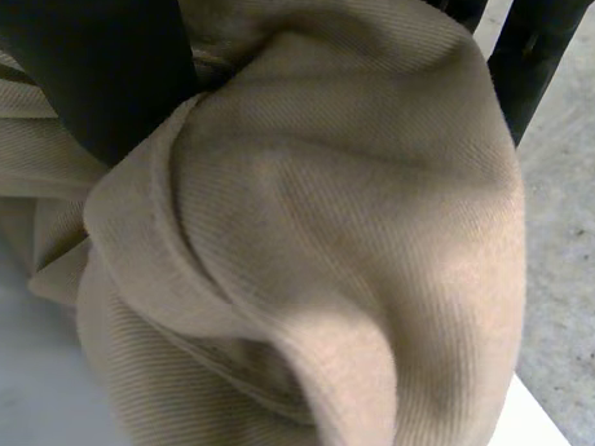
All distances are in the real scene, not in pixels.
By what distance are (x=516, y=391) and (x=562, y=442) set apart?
62 mm

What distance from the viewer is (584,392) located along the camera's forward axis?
521mm

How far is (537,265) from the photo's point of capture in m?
0.564

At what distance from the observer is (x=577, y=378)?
1.727 feet

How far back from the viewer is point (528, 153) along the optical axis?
588mm

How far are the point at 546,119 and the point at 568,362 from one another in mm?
273

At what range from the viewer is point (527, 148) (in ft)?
1.934

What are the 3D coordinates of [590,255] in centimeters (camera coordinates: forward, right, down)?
(53.7, 31.4, 3.5)

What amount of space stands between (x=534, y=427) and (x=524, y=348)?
121mm

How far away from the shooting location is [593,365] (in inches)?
20.49

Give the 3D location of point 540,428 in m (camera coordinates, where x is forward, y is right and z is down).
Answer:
(0.460, 0.218, 0.185)

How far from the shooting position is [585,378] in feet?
1.714

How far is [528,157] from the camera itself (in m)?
0.587

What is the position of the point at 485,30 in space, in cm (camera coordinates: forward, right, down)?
(64.1, 24.4, -25.0)

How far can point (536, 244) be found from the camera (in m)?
0.568
